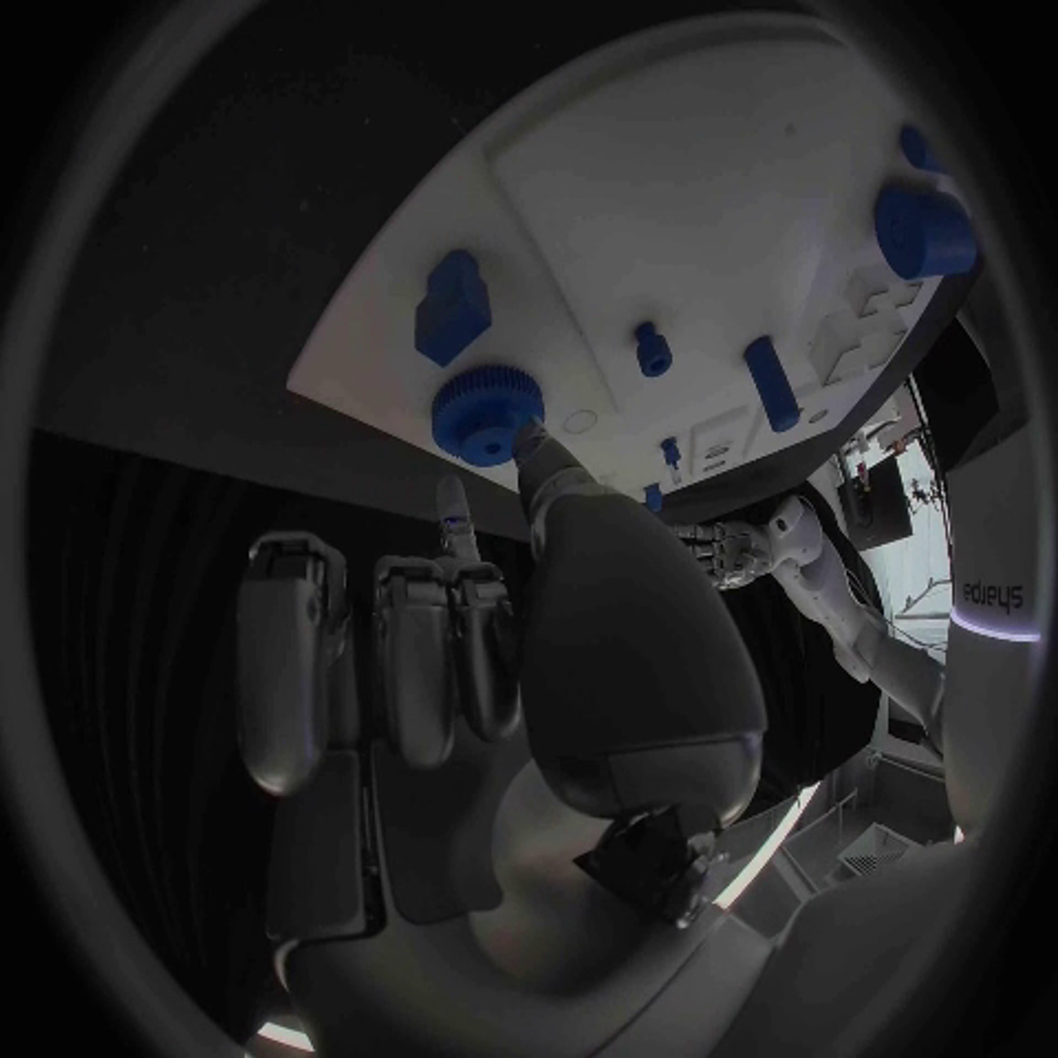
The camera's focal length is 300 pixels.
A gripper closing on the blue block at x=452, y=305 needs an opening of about 0.026 meters.
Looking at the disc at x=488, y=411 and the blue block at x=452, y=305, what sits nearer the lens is the blue block.
